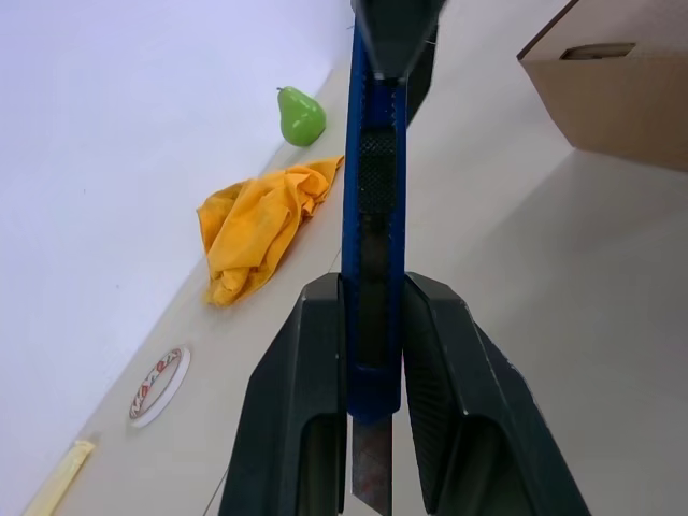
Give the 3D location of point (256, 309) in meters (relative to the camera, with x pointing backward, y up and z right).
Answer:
(-0.393, -0.046, -0.080)

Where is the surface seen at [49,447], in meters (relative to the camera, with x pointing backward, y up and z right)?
(-0.543, -0.246, -0.382)

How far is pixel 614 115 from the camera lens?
16.4 centimetres

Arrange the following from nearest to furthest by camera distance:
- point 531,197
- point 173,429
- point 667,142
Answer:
1. point 667,142
2. point 531,197
3. point 173,429

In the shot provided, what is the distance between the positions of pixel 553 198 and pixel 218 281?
365 mm

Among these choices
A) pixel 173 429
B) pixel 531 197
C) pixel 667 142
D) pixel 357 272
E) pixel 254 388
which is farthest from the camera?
pixel 173 429

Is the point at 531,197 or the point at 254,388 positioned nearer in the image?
the point at 254,388

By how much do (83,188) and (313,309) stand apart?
2.132 ft

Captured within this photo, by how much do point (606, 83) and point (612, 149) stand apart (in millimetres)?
43

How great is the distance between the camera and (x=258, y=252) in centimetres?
42.2

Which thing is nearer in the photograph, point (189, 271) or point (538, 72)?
point (538, 72)

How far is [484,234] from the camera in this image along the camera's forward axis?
0.723 feet

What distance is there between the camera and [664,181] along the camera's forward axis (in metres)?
0.162

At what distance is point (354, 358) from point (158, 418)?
0.371 metres

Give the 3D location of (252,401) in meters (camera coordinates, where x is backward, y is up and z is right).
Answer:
(-0.062, -0.021, -0.013)

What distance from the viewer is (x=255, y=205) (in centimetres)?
47.6

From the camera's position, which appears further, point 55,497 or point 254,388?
point 55,497

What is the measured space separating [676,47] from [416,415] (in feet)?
0.436

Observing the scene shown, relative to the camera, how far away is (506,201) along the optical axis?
0.740 feet

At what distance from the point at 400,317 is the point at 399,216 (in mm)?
22

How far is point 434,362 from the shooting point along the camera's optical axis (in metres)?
0.066

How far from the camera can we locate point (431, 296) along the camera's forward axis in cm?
8.1

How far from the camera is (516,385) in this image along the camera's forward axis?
6.3 cm
